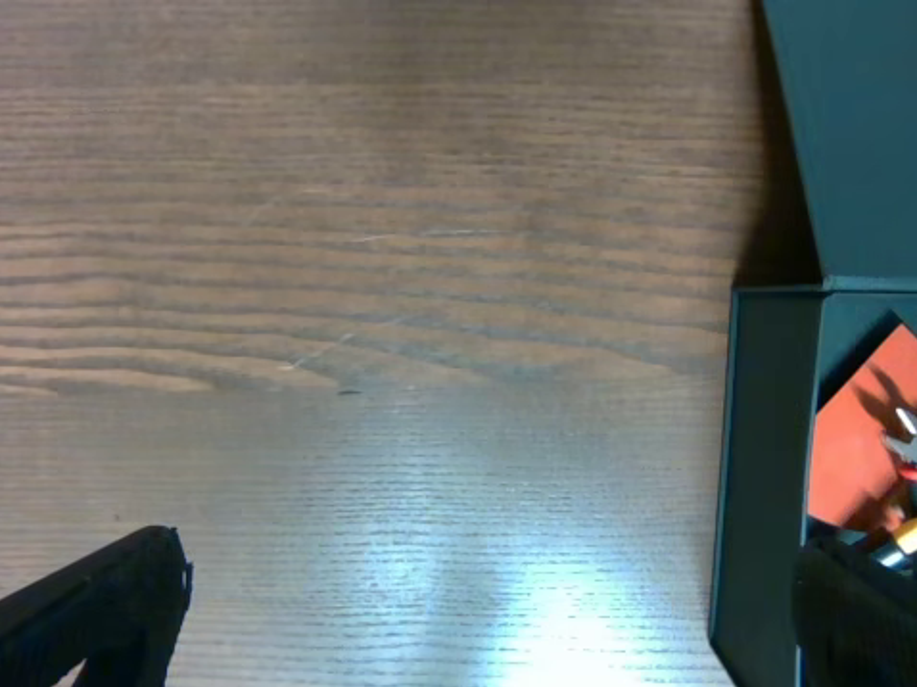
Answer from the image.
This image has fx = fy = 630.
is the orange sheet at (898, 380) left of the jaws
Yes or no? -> no
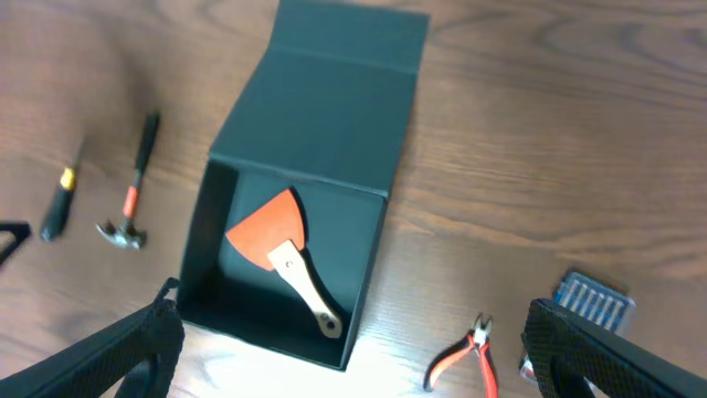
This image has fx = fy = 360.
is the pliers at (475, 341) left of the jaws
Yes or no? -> no
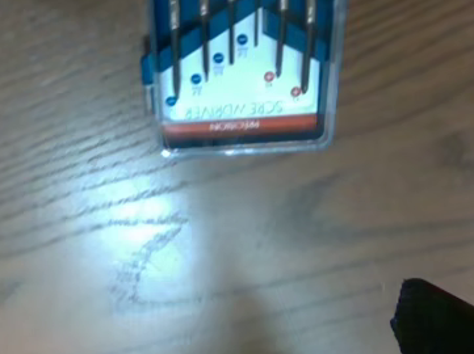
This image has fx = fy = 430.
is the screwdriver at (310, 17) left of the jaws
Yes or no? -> no
